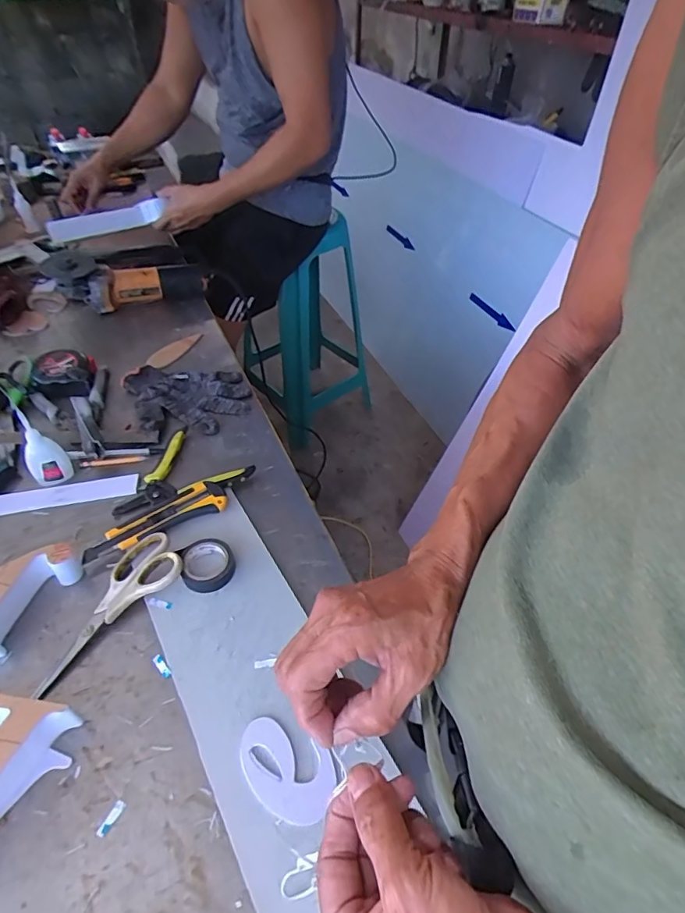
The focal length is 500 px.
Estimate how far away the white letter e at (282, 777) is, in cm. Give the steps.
Edges: (239, 747), (330, 799)
Physical size across the view ≈ 8.8 cm
Apparent size = √((330 − 239)² + (799 − 747)²) = 105 px
Distance = focal length × physical size ÷ apparent size = 500 × 8.8 ÷ 105 = 41.9 cm
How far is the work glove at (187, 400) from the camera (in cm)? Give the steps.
Edges: (123, 386), (251, 395)
Physical size across the view ≈ 19.4 cm
Apparent size = √((251 − 123)² + (395 − 386)²) = 128 px
Distance = focal length × physical size ÷ apparent size = 500 × 19.4 ÷ 128 = 75.8 cm
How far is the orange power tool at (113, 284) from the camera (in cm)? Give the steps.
Edges: (44, 277), (205, 272)
Physical size across the view ≈ 30.3 cm
Apparent size = √((205 − 44)² + (277 − 272)²) = 161 px
Distance = focal length × physical size ÷ apparent size = 500 × 30.3 ÷ 161 = 94.1 cm
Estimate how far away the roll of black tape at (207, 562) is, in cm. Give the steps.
Edges: (182, 565), (236, 565)
Physical size across the view ≈ 5.9 cm
Apparent size = 236 − 182 = 54 px
Distance = focal length × physical size ÷ apparent size = 500 × 5.9 ÷ 54 = 54.6 cm
